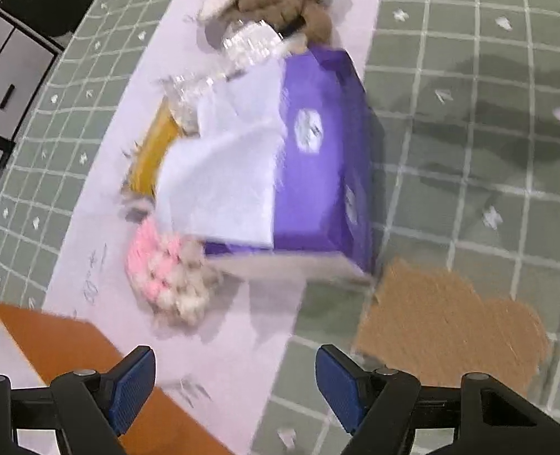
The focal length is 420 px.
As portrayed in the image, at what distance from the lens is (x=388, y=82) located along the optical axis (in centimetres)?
32.4

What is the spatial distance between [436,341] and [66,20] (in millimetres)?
786

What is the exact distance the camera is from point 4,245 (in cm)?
47.4

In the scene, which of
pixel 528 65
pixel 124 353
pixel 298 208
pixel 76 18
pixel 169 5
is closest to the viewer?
pixel 298 208

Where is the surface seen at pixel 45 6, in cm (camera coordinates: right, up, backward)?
(-41.9, 42.1, -60.2)

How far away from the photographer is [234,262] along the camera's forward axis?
0.863 feet

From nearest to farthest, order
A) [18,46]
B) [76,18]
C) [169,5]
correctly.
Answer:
[169,5] → [76,18] → [18,46]

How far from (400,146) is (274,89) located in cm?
10.7

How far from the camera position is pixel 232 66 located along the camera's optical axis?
1.077ft

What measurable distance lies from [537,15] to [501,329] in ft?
0.915

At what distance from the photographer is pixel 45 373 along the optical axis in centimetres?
22.9

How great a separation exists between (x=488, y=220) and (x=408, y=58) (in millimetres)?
155

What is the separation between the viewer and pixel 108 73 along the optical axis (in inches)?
19.43

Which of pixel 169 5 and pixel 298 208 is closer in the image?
pixel 298 208

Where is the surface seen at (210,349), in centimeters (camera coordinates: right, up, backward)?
(-5.4, -9.5, -31.2)

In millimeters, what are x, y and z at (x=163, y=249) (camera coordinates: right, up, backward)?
(-92, -17, -318)

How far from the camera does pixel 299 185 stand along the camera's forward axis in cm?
23.3

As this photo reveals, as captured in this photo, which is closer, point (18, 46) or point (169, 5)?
point (169, 5)

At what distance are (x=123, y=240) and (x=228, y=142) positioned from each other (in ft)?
0.670

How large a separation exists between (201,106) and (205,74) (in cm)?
6.6

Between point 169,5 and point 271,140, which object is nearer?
point 271,140

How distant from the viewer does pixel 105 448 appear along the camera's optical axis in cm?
6.3

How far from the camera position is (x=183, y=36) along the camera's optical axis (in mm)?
453
